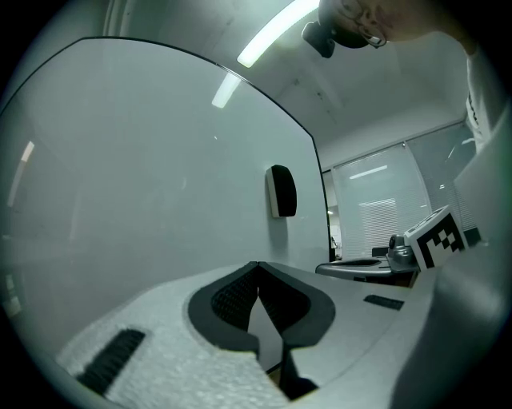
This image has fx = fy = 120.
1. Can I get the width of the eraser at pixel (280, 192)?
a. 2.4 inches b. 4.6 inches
a
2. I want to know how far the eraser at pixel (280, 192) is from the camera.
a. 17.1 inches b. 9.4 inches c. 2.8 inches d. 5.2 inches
b
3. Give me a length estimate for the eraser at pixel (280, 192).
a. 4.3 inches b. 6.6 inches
a
